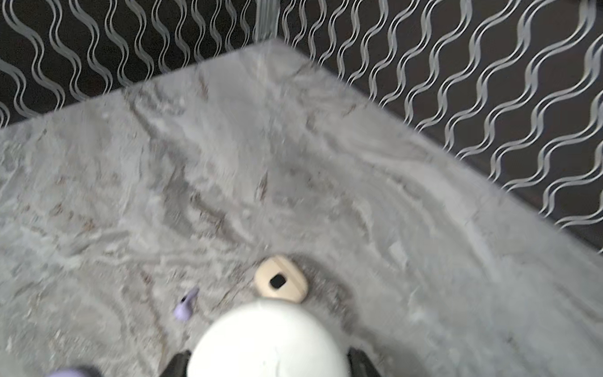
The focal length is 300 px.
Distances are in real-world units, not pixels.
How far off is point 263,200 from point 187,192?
3.90 inches

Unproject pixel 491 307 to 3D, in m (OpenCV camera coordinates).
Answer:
(0.211, 0.127, 0.364)

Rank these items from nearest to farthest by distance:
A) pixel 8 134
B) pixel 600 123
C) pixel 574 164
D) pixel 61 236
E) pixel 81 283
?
1. pixel 81 283
2. pixel 61 236
3. pixel 8 134
4. pixel 600 123
5. pixel 574 164

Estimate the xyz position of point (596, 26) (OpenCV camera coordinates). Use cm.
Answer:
(33.9, -17.6, 40.2)

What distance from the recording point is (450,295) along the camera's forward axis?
0.363m

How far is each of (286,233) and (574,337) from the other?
13.13 inches

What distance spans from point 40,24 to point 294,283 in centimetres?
48.6

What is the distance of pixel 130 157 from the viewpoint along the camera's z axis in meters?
0.385

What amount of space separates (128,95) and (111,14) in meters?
0.122

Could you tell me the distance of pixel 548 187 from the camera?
0.496m

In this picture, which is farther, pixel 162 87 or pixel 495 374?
pixel 162 87

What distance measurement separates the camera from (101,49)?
471 mm

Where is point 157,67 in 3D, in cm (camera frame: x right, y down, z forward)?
(-28.7, -22.3, 56.7)

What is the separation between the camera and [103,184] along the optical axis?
13.82 inches

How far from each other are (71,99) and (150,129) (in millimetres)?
190

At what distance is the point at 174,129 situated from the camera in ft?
1.429

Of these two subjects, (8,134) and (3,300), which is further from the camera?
(8,134)

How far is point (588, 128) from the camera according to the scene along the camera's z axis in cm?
44.2

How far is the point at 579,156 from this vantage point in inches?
18.08

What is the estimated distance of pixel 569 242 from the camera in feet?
1.501

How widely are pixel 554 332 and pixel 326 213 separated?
27.5cm

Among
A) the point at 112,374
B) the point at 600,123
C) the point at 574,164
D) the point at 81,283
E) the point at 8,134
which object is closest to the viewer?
the point at 112,374

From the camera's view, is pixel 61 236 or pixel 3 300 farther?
pixel 61 236
